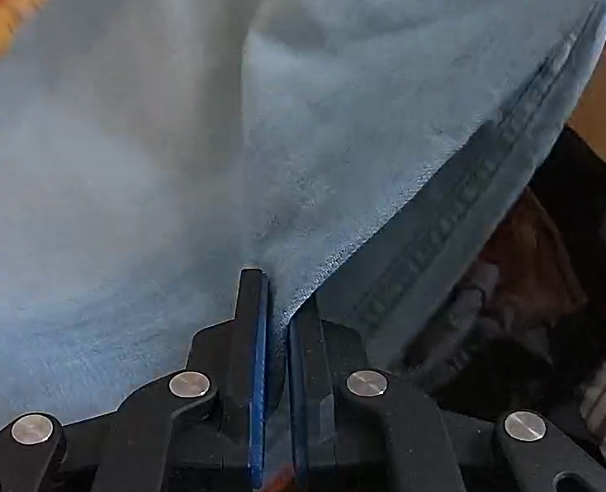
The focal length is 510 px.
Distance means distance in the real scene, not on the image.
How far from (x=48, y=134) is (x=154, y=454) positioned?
18.8 centimetres

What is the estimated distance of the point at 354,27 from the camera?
0.173 m

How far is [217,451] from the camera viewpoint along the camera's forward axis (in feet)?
0.234

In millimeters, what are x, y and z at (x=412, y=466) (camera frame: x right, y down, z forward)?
(15, 30, 64)

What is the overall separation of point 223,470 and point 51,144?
0.607 feet

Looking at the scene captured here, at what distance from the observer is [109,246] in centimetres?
18.1

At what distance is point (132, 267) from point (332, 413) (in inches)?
4.66

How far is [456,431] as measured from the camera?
0.251 ft

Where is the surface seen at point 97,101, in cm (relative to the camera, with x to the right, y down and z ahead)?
(-9.2, -6.2, 20.7)

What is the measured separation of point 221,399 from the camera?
8.0cm

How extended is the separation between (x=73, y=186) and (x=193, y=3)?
9.7 centimetres

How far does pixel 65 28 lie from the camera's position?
0.222 m

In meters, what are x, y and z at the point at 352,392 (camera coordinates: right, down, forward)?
(0.008, 0.024, 0.079)

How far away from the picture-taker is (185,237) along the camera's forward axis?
0.177 metres

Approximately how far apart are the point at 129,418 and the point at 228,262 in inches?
3.90

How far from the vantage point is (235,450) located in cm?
7.2

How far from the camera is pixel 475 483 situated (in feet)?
0.237
